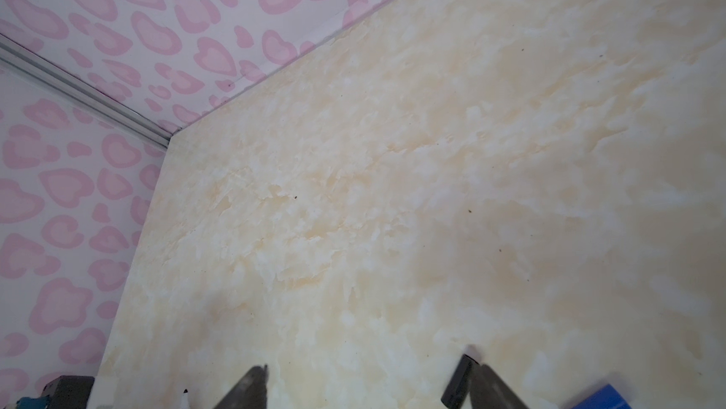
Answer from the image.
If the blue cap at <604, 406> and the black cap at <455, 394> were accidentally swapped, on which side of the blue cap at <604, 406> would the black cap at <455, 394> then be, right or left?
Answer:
right
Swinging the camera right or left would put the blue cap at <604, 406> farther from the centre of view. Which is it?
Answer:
left
